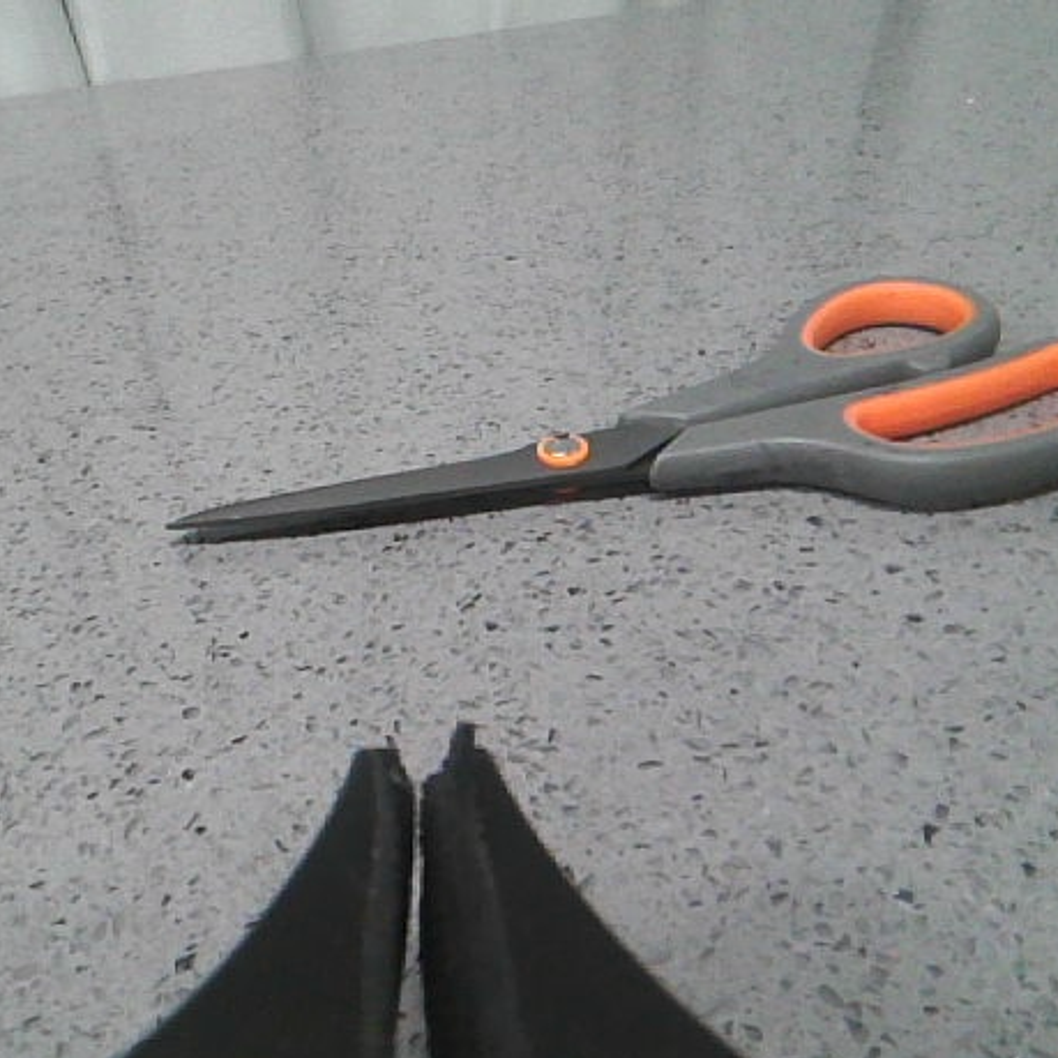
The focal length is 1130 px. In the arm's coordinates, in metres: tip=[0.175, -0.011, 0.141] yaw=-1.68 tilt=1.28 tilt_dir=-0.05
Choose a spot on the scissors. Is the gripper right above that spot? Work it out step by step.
Scissors: at (671, 452)
Spot straight below the gripper: (467, 1035)
Gap right in the picture ≈ 0.045 m
Gap up in the picture ≈ 0.115 m
Picture right, in the arm's axes = (cos(yaw), sin(yaw)) = (cos(-1.68), sin(-1.68)) = (-0.109, -0.994)
Picture up, in the arm's axes = (-sin(yaw), cos(yaw)) = (0.994, -0.109)
Move = gap right × picture right + gap up × picture up = 0.045 × (-0.109, -0.994) + 0.115 × (0.994, -0.109) = (0.109, -0.057) m
New position = tip + move = (0.175, -0.011) + (0.109, -0.057) = (0.284, -0.068) m
Distance to move = √(0.109² + (-0.057)²) = 0.123 m
Lined up (within 0.02 m)? 0.123 ≥ 0.02, so no
